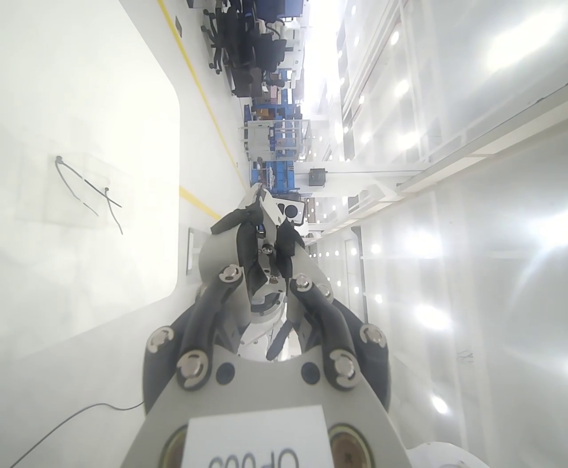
From the spot at (261, 372), how far is the spot at (485, 388), in millimeters? Use a full sentence. -> The direct distance between the spot at (261, 372) and the spot at (485, 388) works out to 5814 millimetres.
Tell me the distance from the viewpoint to the spot at (329, 137). In millimeters, please. Answer in a sentence. -> The distance from the camera to the spot at (329, 137) comes out to 6933 millimetres.
Along the viewing direction, how far away is the spot at (261, 372), in millimeters? Use a full sentence. -> The distance between the lens and the spot at (261, 372) is 61 millimetres.
Compared with the spot at (73, 214), is the spot at (485, 388) closer to the camera? (Y/N) -> N
